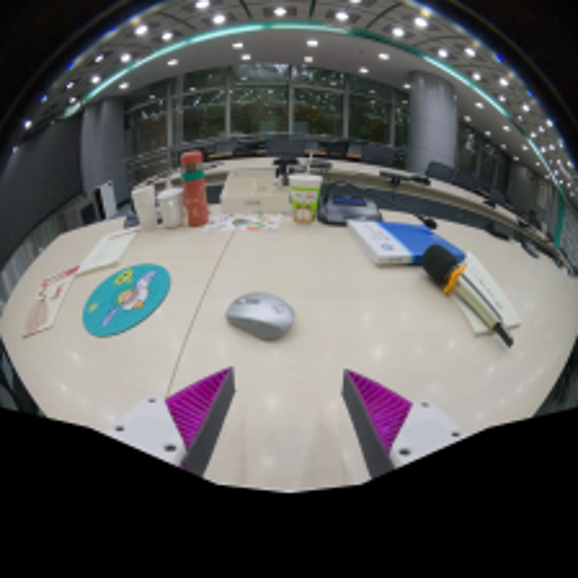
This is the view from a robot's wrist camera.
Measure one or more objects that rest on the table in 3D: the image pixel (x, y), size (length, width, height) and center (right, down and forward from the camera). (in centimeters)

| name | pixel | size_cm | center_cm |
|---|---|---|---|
| silver computer mouse | [264, 316] | [8.2, 5.2, 3.6] | [-3.7, 4.0, 30.6] |

